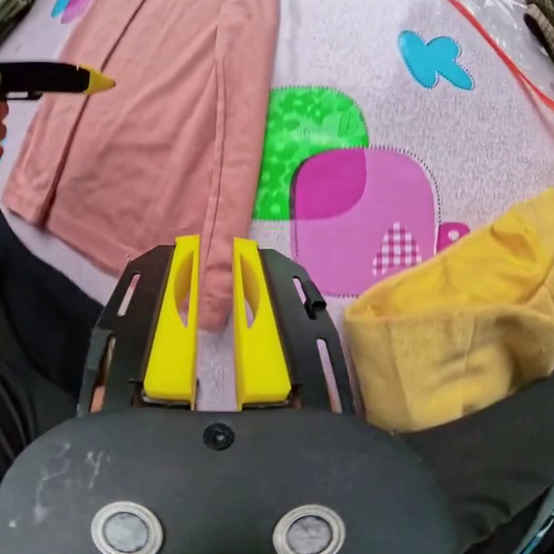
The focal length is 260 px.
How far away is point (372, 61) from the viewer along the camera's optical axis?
19.0 centimetres

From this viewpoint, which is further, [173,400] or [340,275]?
[340,275]

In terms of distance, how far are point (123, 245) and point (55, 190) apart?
14.5cm

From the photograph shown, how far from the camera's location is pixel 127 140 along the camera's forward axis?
0.700 feet

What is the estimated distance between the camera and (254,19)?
7.22 inches

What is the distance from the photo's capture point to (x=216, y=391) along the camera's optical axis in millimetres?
241

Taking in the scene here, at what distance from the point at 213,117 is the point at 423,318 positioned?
240 mm

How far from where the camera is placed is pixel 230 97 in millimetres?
201

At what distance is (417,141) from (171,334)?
248mm

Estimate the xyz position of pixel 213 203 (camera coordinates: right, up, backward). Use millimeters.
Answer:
(-56, 65, -215)

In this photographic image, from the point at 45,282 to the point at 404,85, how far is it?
44.0 cm

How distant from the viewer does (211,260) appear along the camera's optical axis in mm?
220

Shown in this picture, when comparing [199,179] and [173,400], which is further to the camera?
[199,179]

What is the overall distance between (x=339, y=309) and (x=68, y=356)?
0.306 m

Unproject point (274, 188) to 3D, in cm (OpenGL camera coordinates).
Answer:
(-0.1, 7.6, -21.3)

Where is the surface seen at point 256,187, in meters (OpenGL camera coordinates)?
(-0.016, 0.077, -0.212)

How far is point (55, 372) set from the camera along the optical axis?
231 millimetres

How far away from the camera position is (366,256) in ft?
0.703

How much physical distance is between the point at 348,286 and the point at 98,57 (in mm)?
422

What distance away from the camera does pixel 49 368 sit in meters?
0.228
